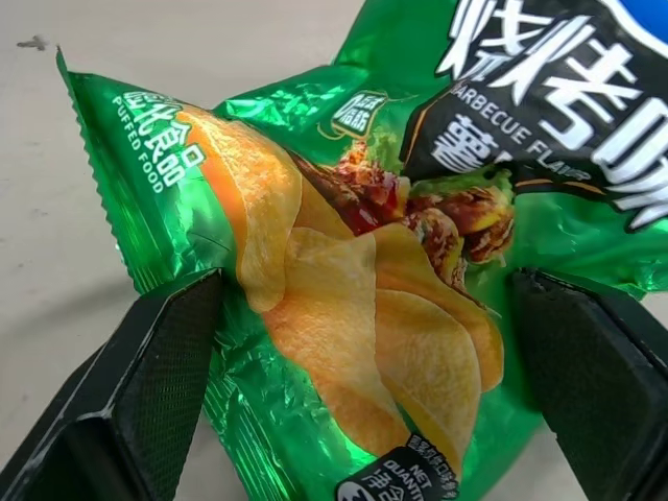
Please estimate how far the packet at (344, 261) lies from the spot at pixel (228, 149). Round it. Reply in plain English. It's about 4 cm.
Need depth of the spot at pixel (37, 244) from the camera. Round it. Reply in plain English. The camera is 11 cm from the spot at pixel (37, 244).
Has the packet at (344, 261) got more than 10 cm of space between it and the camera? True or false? false
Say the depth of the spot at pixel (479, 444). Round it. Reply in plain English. About 9 cm.
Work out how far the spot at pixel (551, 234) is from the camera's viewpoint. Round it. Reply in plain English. About 9 cm from the camera.
